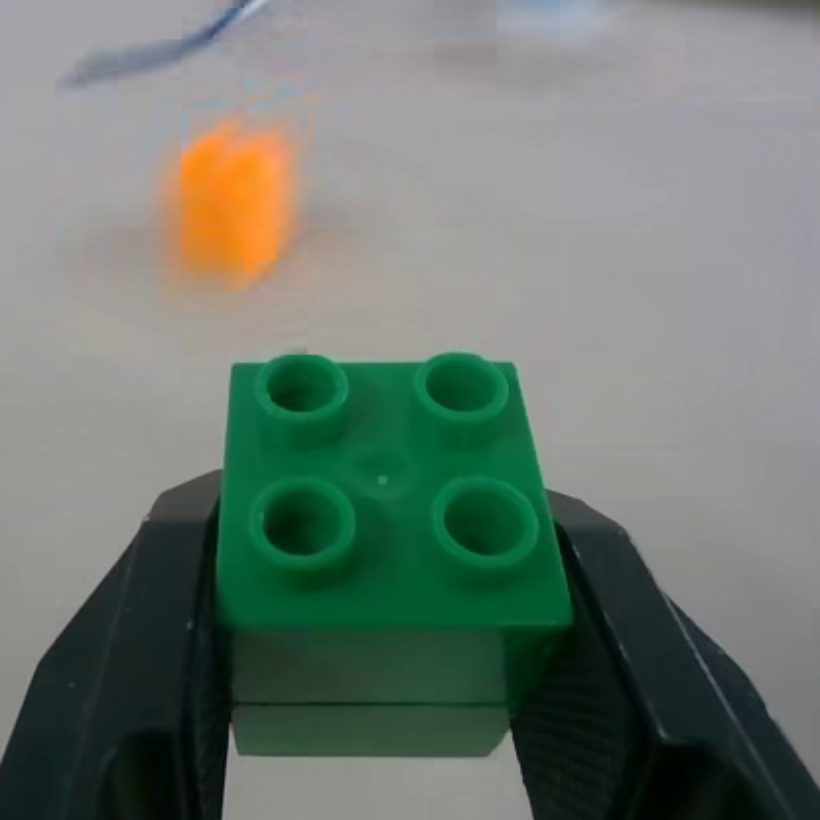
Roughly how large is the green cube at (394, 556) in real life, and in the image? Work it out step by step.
Real span: about 4.2 cm
Edges: (394, 363), (394, 751)
Span in pixels = 751 - 363 = 388 px
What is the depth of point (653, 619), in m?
0.07
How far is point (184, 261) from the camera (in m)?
0.26
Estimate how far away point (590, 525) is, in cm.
7.7
